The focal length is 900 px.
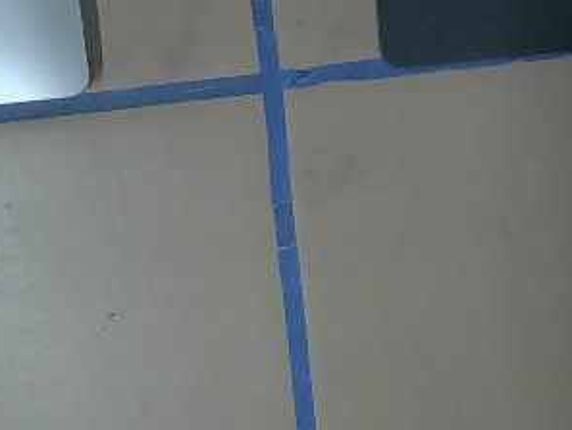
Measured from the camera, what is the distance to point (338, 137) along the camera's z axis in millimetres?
448

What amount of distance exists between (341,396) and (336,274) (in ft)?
0.214

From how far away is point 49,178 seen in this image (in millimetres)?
442

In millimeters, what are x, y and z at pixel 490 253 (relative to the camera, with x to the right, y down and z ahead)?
(104, 19, 466)

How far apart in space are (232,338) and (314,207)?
8.0 cm

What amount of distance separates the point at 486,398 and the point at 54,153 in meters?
0.256

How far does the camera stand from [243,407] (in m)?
0.474

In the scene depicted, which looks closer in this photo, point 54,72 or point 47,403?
point 54,72

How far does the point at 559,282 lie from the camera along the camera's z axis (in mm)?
471

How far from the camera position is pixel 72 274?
454mm

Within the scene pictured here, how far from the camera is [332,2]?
43.4 centimetres

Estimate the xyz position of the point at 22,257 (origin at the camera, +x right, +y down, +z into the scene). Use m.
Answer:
(-0.134, 0.022, 0.450)

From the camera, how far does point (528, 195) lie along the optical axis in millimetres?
461

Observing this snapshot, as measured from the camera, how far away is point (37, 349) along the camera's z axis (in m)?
0.461

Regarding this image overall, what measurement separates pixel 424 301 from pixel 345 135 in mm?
96

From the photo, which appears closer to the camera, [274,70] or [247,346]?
[274,70]

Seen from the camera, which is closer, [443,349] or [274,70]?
[274,70]

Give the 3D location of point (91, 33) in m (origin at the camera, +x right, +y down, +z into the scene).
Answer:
(-0.095, -0.088, 0.428)

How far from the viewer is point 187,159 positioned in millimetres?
445

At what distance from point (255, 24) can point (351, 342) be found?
17.0 centimetres

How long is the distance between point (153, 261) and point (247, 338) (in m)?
0.063
